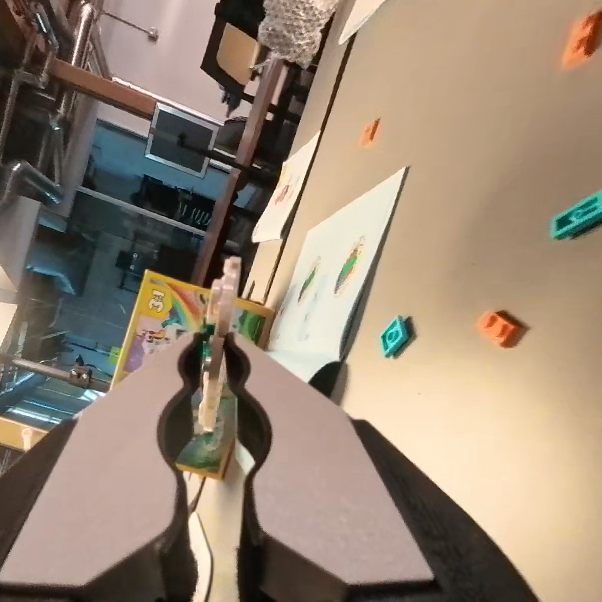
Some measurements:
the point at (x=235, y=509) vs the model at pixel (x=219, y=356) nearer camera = The model at pixel (x=219, y=356).
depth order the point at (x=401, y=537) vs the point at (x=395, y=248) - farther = The point at (x=395, y=248).
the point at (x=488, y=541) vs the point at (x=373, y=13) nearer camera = The point at (x=488, y=541).
